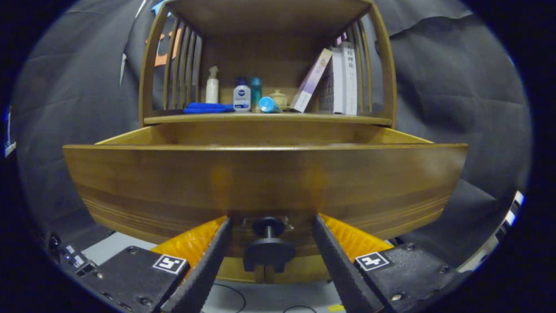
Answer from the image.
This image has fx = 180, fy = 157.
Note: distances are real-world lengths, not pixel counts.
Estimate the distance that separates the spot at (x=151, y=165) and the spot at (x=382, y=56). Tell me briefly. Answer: Just about 48.3 centimeters.
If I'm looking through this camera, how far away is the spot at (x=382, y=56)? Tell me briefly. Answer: Looks like 29.7 centimeters.
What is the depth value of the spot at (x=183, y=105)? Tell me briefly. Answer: The depth is 48.5 centimeters.
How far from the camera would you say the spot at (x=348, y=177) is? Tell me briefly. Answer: Close to 13.3 centimeters.
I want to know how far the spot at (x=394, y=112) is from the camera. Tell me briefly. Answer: Around 31.0 centimeters.
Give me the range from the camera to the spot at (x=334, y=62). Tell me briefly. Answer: 44.7 centimeters or so.
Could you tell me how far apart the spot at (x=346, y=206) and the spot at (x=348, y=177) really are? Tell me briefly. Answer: It comes to 3.5 centimeters.
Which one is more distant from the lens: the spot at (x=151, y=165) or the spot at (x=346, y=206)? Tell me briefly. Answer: the spot at (x=346, y=206)
